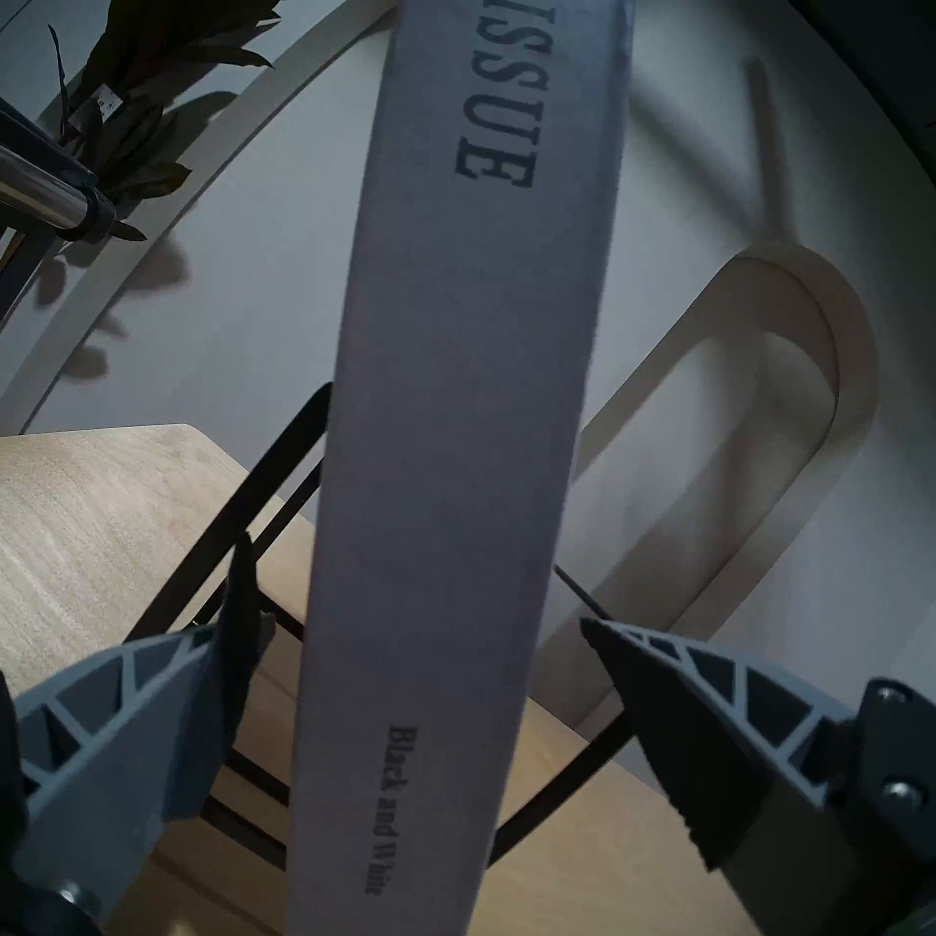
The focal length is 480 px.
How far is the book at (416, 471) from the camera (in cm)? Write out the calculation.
Real size: about 3.6 cm
Endpoints: (324, 457), (566, 495)
Size in the image = sqrt((566 - 324)^2 + (495 - 457)^2) = 245 px
Depth = focal length * real size / size in the image = 480 * 3.6 / 245 = 7.1 cm
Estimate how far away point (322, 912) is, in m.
0.078
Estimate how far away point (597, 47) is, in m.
0.062
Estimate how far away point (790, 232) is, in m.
1.288
